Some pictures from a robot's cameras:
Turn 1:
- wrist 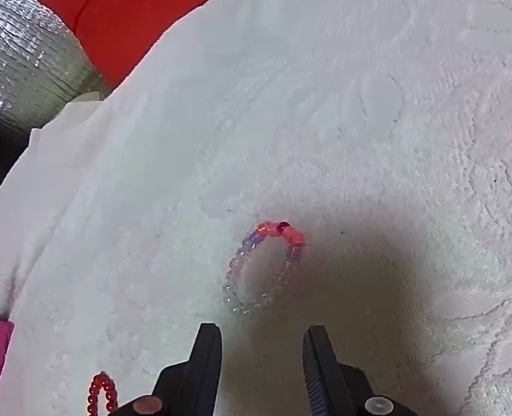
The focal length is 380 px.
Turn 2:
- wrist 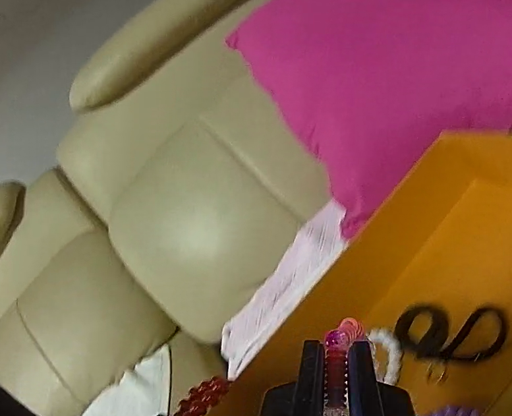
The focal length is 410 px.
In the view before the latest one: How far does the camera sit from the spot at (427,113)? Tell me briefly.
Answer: About 19.1 cm.
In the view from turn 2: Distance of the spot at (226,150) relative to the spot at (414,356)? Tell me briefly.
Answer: Best guess: 38.8 cm.
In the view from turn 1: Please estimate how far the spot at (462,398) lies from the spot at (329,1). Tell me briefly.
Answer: Estimated: 32.2 cm.
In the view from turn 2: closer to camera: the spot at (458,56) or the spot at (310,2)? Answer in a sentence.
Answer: The spot at (458,56) is nearer the lens.
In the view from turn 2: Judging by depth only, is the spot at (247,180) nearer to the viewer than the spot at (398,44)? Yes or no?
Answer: no
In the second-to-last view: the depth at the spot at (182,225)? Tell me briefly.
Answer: Estimated at 28.3 cm.
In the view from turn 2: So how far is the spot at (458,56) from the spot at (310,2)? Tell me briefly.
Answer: Best guess: 20.9 cm.
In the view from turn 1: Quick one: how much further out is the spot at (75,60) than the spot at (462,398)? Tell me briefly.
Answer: By about 72.7 cm.
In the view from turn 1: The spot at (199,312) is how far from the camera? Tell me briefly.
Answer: Close to 23.2 cm.
